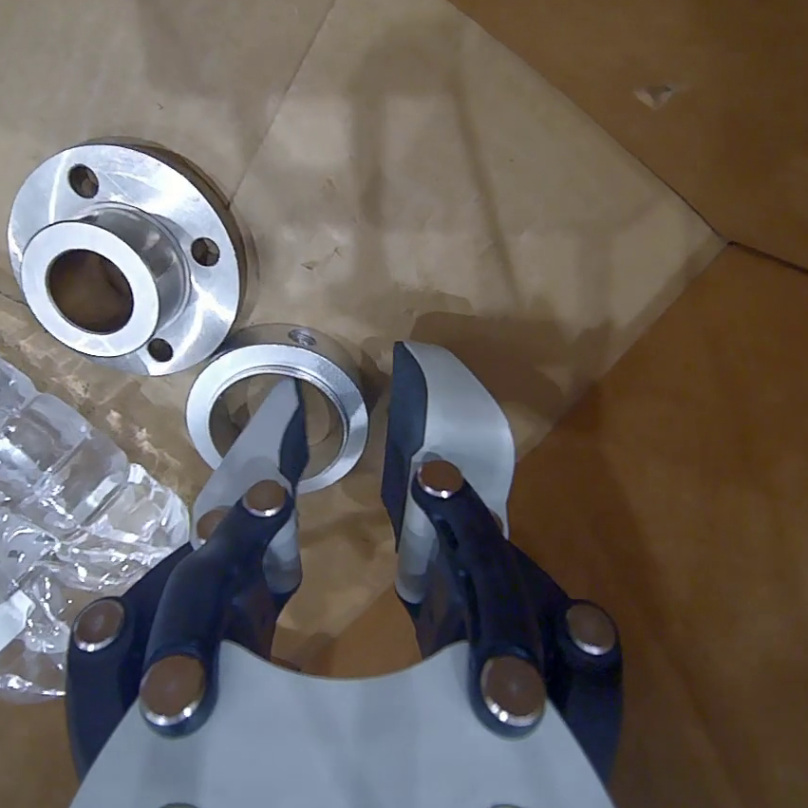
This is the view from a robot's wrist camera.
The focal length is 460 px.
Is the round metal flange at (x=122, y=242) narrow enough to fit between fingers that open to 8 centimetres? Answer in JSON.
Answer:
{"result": true}
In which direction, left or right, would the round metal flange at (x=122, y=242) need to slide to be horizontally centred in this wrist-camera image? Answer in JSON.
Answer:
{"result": "right"}
